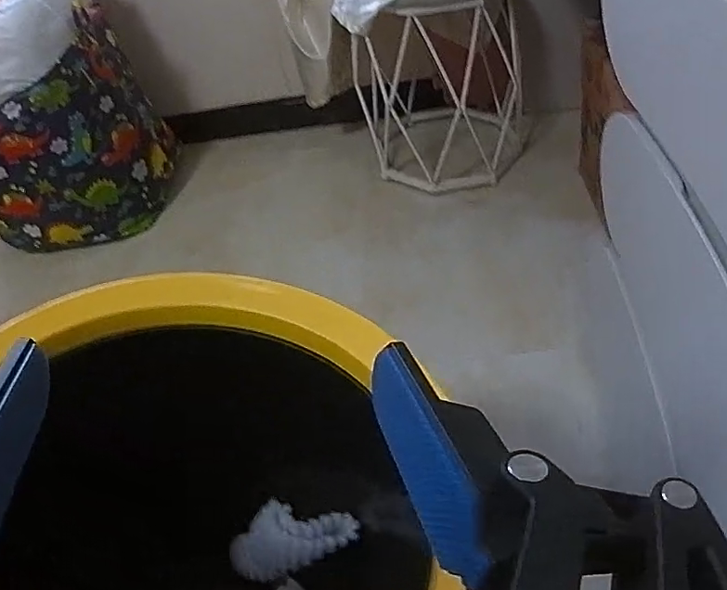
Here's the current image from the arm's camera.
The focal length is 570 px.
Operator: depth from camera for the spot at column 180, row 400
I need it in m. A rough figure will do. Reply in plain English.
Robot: The estimated depth of the spot at column 180, row 400 from the camera is 0.31 m.
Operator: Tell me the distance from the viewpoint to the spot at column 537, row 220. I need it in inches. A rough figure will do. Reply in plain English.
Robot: The spot at column 537, row 220 sits 42 in from the camera.
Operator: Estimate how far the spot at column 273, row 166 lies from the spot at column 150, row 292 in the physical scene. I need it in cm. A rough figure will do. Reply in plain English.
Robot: The segment joining the spot at column 150, row 292 and the spot at column 273, row 166 has a length of 111 cm.
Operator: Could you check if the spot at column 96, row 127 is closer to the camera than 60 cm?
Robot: No
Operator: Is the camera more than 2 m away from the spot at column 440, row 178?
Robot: No
